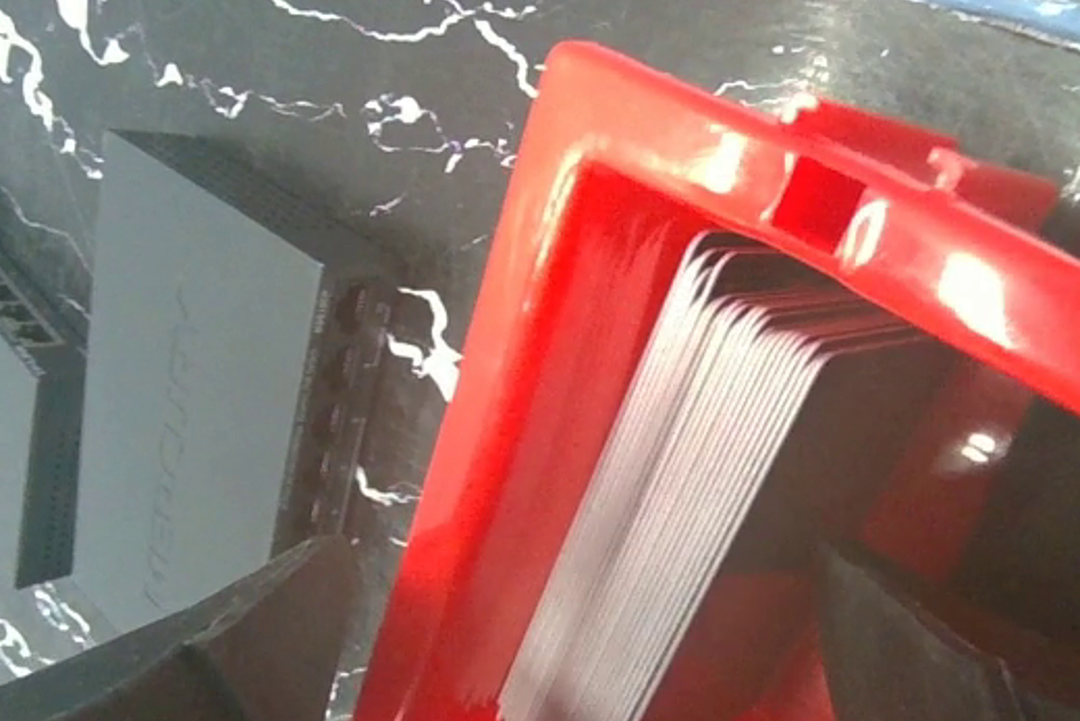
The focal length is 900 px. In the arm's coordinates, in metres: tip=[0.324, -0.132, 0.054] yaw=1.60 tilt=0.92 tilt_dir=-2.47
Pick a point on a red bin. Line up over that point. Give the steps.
Red bin: pixel (1039, 321)
Where the gripper would land: (580, 548)
Gap right in the image ≈ 0.074 m
Gap up in the image ≈ 0.042 m
Image right, in the arm's axes = (cos(yaw), sin(yaw)) = (cos(1.60), sin(1.60)) = (-0.029, 1.000)
Image up, in the arm's axes = (-sin(yaw), cos(yaw)) = (-1.000, -0.029)
Move = gap right × image right + gap up × image up = 0.074 × (-0.029, 1.000) + 0.042 × (-1.000, -0.029) = (-0.044, 0.073) m
Target = tip + move = (0.324, -0.132) + (-0.044, 0.073) = (0.280, -0.059) m
Length of the move = √((-0.044)² + 0.073²) = 0.085 m
Lined up to begin with (within 0.02 m)? 0.085 ≥ 0.02, so no
